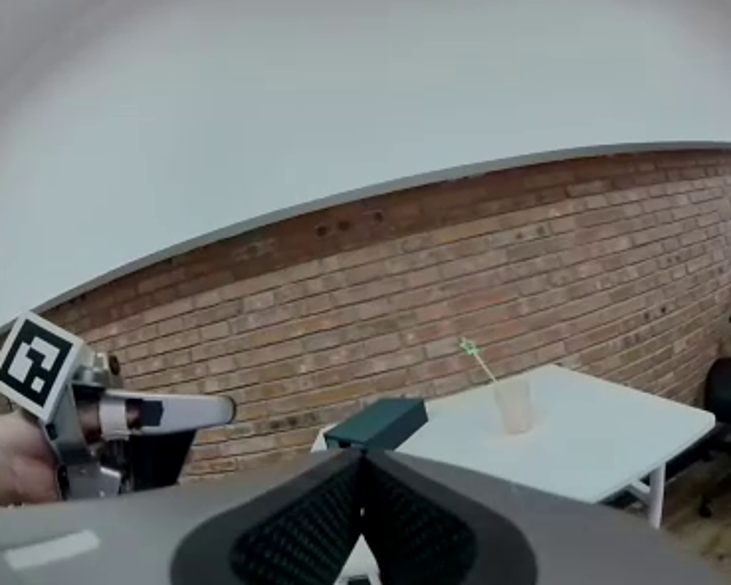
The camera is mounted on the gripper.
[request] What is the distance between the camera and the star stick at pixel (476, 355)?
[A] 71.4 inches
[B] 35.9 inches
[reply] B
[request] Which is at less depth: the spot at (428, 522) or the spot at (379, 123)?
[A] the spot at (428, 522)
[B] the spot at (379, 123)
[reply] A
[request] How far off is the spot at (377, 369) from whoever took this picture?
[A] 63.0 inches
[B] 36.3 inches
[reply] B
